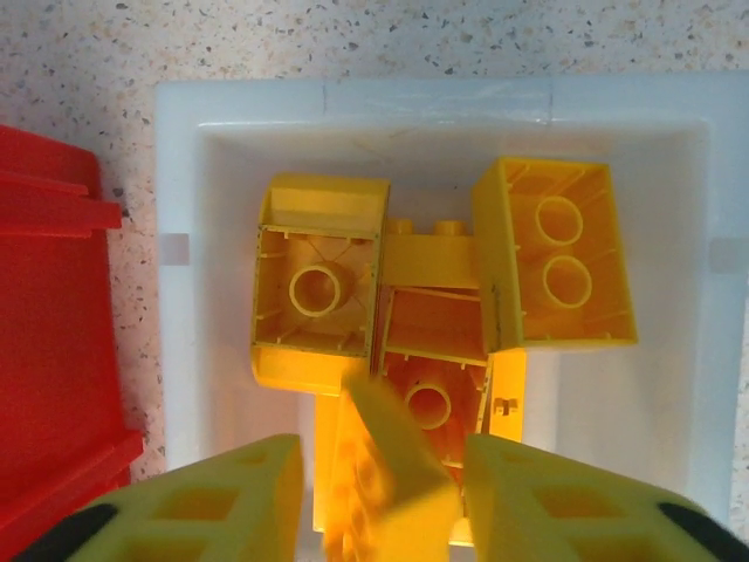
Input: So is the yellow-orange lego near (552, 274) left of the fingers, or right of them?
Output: Right, as far as I can tell.
